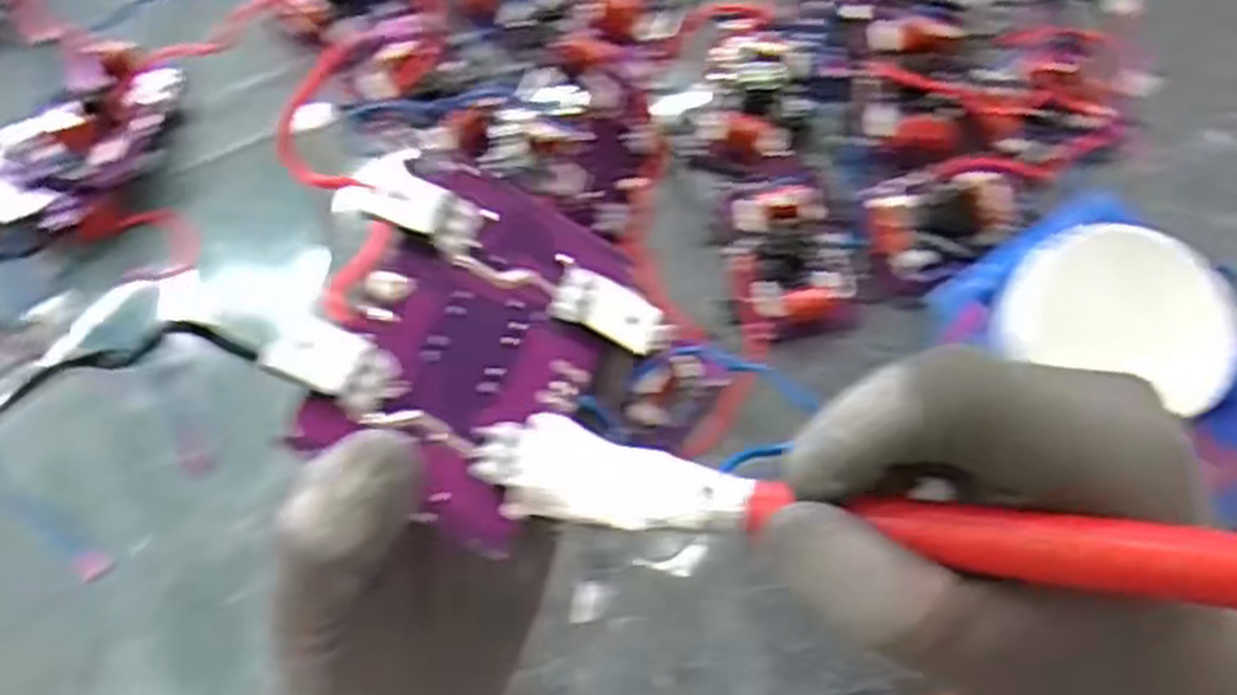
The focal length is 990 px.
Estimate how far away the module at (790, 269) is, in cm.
56.4
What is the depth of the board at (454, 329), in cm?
26.8
